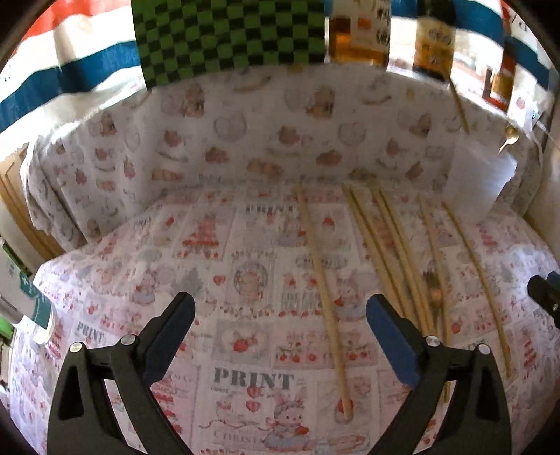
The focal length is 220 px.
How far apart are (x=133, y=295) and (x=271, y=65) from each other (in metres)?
0.251

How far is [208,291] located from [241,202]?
11.1 centimetres

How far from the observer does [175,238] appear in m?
0.207

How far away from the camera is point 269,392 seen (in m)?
0.111

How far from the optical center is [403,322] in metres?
0.075

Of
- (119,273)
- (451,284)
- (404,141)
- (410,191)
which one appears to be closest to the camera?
(451,284)

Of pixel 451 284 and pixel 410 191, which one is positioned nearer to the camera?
pixel 451 284

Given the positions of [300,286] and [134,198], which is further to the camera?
[134,198]

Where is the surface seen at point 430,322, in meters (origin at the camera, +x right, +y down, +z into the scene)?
(0.121, 0.070, 0.130)

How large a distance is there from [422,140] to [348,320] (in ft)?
0.772

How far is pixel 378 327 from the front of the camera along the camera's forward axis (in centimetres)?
8.7

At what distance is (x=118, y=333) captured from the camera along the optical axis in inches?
5.30

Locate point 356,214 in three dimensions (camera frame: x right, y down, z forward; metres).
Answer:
(0.082, -0.021, 0.218)

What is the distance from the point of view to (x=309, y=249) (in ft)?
0.624

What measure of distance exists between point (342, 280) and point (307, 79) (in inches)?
7.43

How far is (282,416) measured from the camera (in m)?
0.099

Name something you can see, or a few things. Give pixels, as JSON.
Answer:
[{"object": "striped cloth", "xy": [53, 70]}, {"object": "green checkered box", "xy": [228, 35]}, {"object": "bottle", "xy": [25, 298]}]

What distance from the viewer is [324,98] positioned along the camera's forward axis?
183mm
